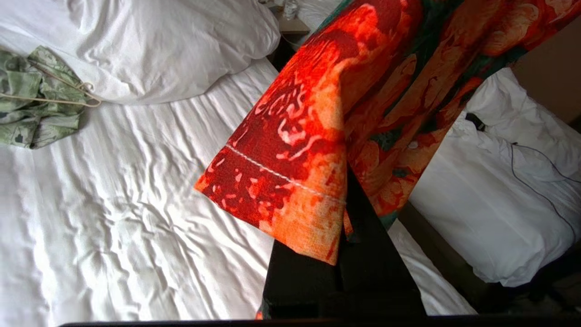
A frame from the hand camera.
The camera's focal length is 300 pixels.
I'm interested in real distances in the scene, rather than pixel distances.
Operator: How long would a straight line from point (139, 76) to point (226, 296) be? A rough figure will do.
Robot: Around 0.62 metres, point to point.
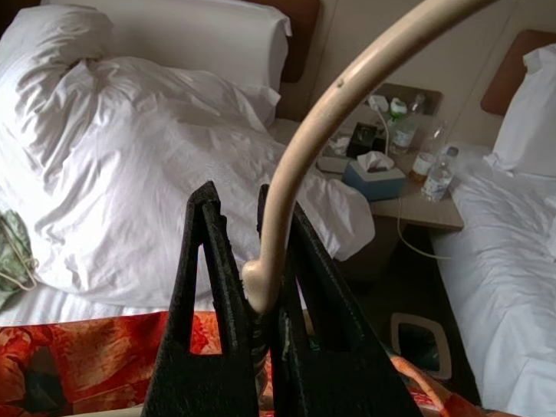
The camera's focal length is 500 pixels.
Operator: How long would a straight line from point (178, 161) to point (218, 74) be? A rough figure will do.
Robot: Around 0.52 metres, point to point.
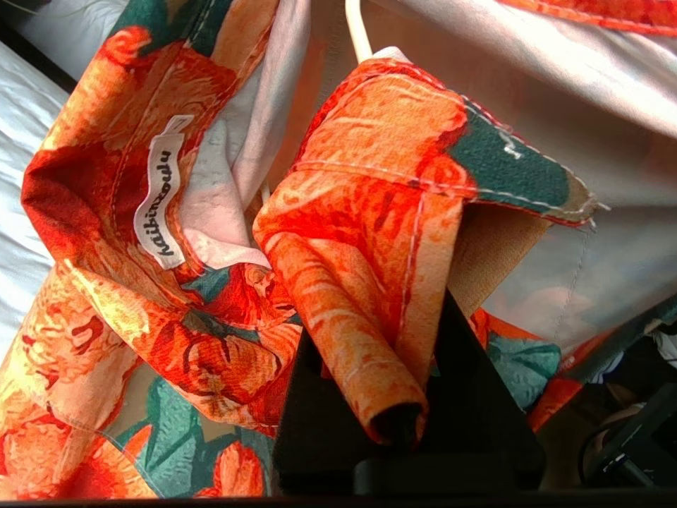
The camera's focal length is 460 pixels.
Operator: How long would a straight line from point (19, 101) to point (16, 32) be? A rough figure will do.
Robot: Around 1.08 metres, point to point.
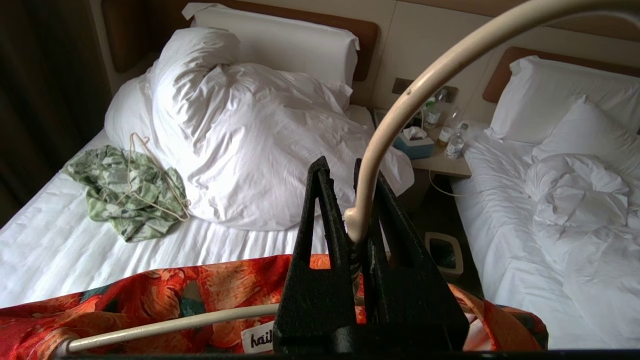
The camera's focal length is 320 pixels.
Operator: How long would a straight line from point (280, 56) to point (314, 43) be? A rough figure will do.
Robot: Around 0.16 metres, point to point.
